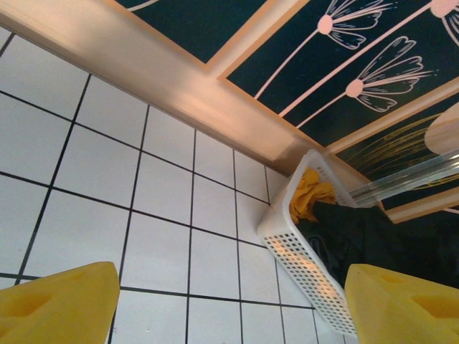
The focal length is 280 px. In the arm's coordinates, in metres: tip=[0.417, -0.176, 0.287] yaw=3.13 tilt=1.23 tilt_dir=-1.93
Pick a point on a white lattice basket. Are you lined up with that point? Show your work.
White lattice basket: pixel (277, 232)
Spot straight below the gripper: (22, 341)
Offset right in the image ≈ 0.303 m
Offset up in the image ≈ 0.178 m
Image right, in the arm's axes = (cos(yaw), sin(yaw)) = (cos(3.13), sin(3.13)) = (-1.000, 0.012)
Image up, in the arm's axes = (-sin(yaw), cos(yaw)) = (-0.012, -1.000)
Move = offset right × image right + offset up × image up = 0.303 × (-1.000, 0.012) + 0.178 × (-0.012, -1.000) = (-0.305, -0.174) m
New position = tip + move = (0.417, -0.176) + (-0.305, -0.174) = (0.112, -0.350) m
Length of the move = √((-0.305)² + (-0.174)²) = 0.351 m
Lined up (within 0.02 m)? 0.351 ≥ 0.02, so no
